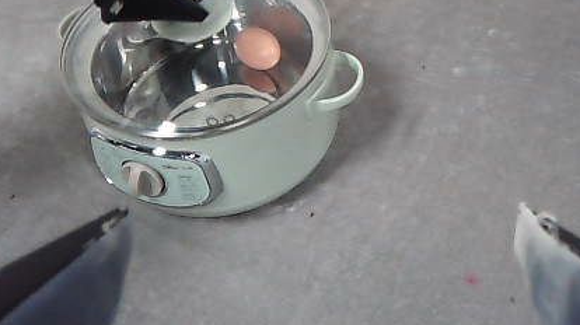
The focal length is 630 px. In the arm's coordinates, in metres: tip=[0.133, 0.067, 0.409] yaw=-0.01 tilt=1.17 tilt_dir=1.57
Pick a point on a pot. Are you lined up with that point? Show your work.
Pot: at (203, 133)
Going straight down, the gripper lands: below the image
Offset right in the image ≈ -0.109 m
Offset up in the image ≈ 0.265 m
Image right, in the arm's axes = (cos(yaw), sin(yaw)) = (cos(-0.01), sin(-0.01)) = (1.000, -0.010)
Image up, in the arm's axes = (-sin(yaw), cos(yaw)) = (0.010, 1.000)
Move = offset right * image right + offset up * image up = -0.109 * (1.000, -0.010) + 0.265 * (0.010, 1.000) = (-0.106, 0.266) m
New position = tip + move = (0.133, 0.067) + (-0.106, 0.266) = (0.027, 0.333) m
Length of the move = sqrt((-0.106)^2 + 0.266^2) = 0.286 m
Lined up (within 0.02 m)? 0.286 >= 0.02, so no
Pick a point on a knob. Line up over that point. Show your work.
Knob: at (145, 181)
Going straight down, the gripper lands: below the image
Offset right in the image ≈ -0.164 m
Offset up in the image ≈ 0.256 m
Image right, in the arm's axes = (cos(yaw), sin(yaw)) = (cos(-0.01), sin(-0.01)) = (1.000, -0.010)
Image up, in the arm's axes = (-sin(yaw), cos(yaw)) = (0.010, 1.000)
Move = offset right * image right + offset up * image up = -0.164 * (1.000, -0.010) + 0.256 * (0.010, 1.000) = (-0.161, 0.258) m
New position = tip + move = (0.133, 0.067) + (-0.161, 0.258) = (-0.028, 0.325) m
Length of the move = sqrt((-0.161)^2 + 0.258^2) = 0.304 m
Already lined up (within 0.02 m)? 0.304 >= 0.02, so no
